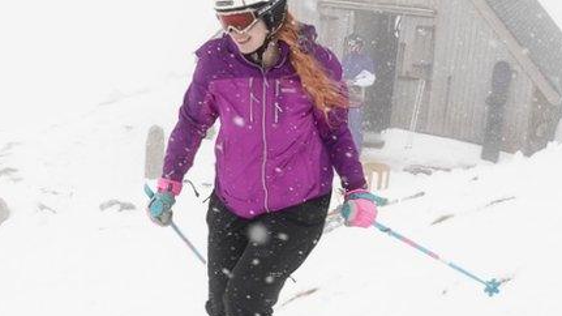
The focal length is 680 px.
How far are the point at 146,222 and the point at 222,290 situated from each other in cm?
974

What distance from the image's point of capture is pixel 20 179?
58.0 ft

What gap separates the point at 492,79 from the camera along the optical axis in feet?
57.6

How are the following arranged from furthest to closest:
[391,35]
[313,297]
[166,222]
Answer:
1. [391,35]
2. [313,297]
3. [166,222]

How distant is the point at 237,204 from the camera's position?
3850 millimetres

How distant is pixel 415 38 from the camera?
715 inches

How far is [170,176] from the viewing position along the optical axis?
4.18 m

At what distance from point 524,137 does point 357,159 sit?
14365 mm

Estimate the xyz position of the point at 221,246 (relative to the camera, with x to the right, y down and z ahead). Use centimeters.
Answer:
(-35, 52, 397)

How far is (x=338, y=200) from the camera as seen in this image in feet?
44.4

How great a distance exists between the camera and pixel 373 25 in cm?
2096

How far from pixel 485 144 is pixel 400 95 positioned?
2.54 meters

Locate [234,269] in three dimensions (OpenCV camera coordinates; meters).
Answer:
(-0.27, 0.63, 3.81)

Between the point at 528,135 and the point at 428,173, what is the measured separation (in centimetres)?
298

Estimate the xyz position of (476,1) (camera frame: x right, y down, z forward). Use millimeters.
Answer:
(4499, -3607, 17401)

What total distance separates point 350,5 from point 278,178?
1512 centimetres

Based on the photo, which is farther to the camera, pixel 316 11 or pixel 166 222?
pixel 316 11

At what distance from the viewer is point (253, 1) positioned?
3.49 metres

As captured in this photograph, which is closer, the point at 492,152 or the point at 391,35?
the point at 492,152

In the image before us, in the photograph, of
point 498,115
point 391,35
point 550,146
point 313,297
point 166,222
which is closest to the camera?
point 166,222

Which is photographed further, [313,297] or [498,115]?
[498,115]

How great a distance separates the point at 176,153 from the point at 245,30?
3.20 feet

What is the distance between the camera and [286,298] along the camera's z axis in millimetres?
7589
